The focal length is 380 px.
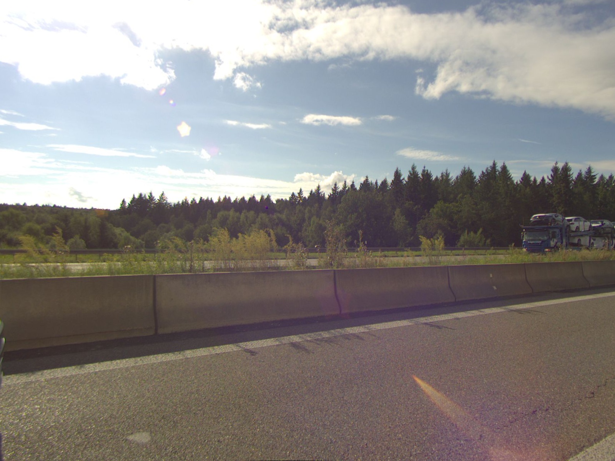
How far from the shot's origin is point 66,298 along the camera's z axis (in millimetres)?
5142

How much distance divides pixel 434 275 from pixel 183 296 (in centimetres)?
610

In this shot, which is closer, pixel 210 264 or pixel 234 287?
pixel 234 287

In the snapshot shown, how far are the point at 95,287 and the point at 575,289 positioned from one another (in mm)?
12311

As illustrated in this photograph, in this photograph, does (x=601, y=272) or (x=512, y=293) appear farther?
(x=601, y=272)

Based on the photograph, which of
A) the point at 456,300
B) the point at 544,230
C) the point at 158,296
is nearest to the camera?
the point at 158,296

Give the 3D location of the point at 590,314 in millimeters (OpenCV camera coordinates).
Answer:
(5486, 1576, 7572)

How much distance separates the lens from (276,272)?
699cm

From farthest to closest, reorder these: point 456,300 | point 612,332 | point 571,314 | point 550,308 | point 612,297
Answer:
point 612,297 > point 456,300 > point 550,308 > point 571,314 > point 612,332

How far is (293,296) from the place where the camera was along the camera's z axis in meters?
7.10

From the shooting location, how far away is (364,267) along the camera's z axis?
820cm

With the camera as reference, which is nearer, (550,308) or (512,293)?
(550,308)

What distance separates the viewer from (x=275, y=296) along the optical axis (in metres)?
6.95

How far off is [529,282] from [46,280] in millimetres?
12030

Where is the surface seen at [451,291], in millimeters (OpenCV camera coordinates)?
(3511, 1448, 9415)

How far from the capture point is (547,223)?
3566 centimetres

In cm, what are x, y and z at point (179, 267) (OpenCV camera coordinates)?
(-234, 64, 682)

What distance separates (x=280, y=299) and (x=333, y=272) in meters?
1.35

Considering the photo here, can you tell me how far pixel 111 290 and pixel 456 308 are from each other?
6.49 metres

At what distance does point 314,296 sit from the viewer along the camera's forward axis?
737 cm

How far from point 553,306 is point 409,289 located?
9.98ft

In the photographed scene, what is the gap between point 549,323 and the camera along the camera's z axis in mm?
6753

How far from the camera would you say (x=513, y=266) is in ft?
37.2
